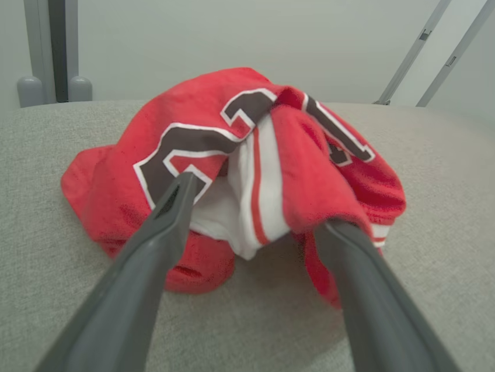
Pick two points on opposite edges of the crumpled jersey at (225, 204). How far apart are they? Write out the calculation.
Physical span ≈ 11.9 cm
Edge pixels: (174, 291), (296, 88)
Apparent span = √((296 - 174)² + (291 - 88)²) = 237 px
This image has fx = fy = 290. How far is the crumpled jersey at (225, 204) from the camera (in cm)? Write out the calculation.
Distance from the camera = focal length × physical span / apparent span = 290 × 11.9 / 237 = 14.6 cm
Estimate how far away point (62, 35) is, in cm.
47.9
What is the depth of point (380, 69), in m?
1.07
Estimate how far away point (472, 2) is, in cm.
95.2
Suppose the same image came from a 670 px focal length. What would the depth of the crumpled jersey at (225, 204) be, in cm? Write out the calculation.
Distance from the camera = focal length × physical span / apparent span = 670 × 11.9 / 237 = 33.6 cm
